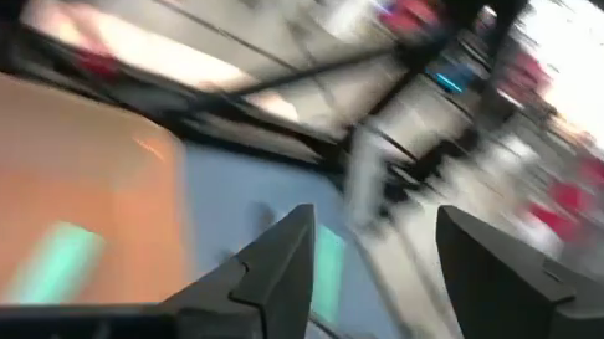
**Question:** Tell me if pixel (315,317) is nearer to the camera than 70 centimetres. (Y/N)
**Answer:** Y

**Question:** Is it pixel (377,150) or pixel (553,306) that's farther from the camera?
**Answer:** pixel (377,150)

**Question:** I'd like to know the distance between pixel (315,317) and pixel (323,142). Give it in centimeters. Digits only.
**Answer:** 23.9

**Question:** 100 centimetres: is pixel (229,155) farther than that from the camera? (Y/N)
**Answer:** N

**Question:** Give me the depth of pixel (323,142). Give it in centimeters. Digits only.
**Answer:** 52.6

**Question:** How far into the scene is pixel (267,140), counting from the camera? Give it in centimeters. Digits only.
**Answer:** 47.5

